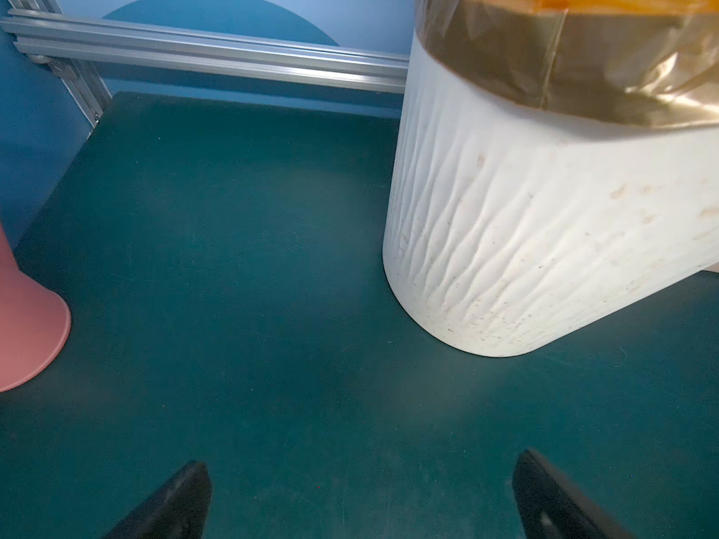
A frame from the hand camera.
Of the point at (379, 229) and the point at (455, 231), which one is farther from the camera? -> point at (379, 229)
Find the distance between the point at (704, 340) and the camera. (in centimeters) Just the number. -> 33.9
Guess how far the point at (72, 300) is from the lens. (in centimeters) Just the number. -> 28.3
What is the distance between the camera and the point at (538, 364), in centimeters? Just the number. -> 30.0
Tell me the distance between the camera and the point at (668, 365). (in centimeters) Just the number. -> 31.7
How far from the camera would you say the point at (638, 362) is, in centimeters? Just the number. -> 31.5
